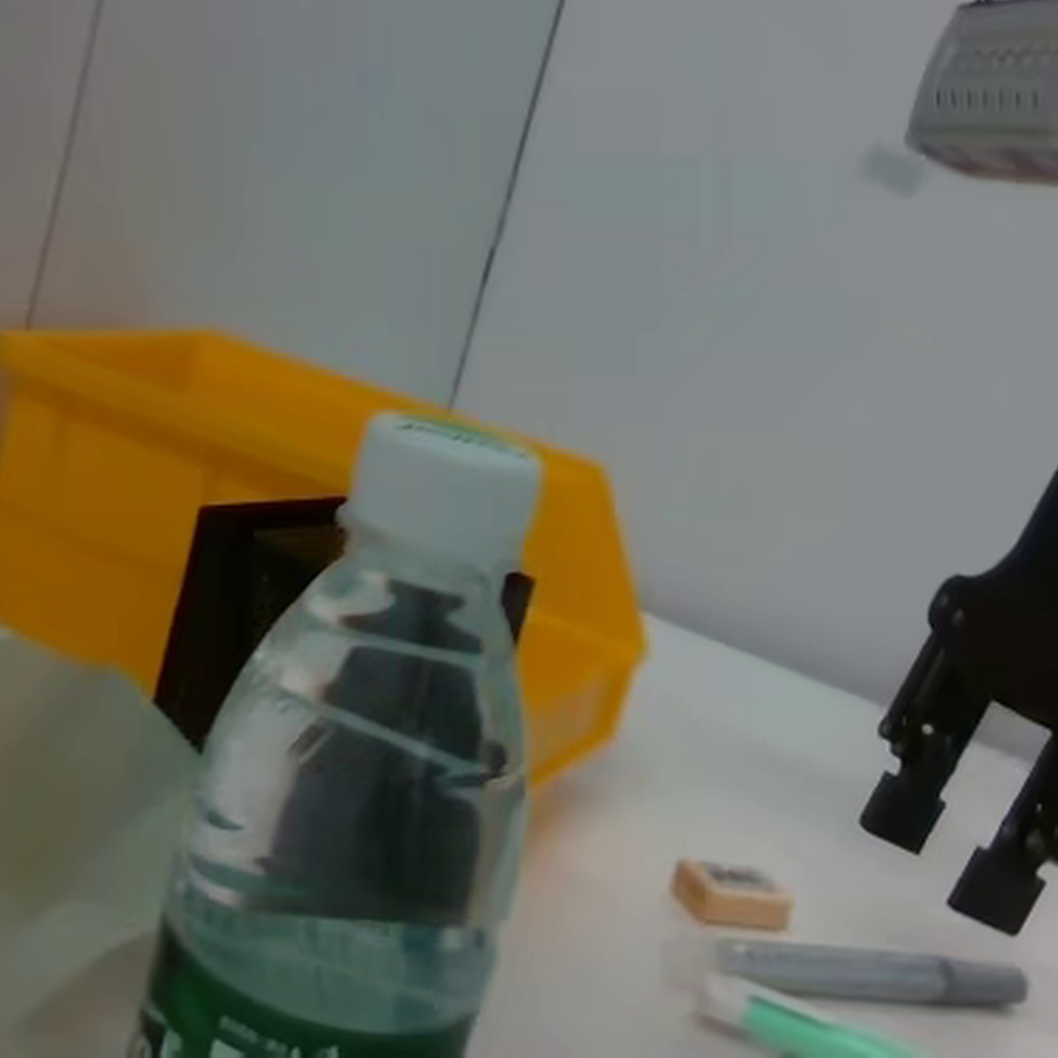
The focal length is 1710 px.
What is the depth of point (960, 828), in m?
0.722
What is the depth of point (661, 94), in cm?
94.7
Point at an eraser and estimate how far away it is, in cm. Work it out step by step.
Position in the image: (726, 892)
Edges: (669, 888), (792, 907)
Apparent span = √((792 - 669)² + (907 - 888)²) = 124 px
Physical span ≈ 3.9 cm
Distance = focal length × physical span / apparent span = 1710 × 3.9 / 124 = 53.8 cm
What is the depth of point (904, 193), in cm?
89.0
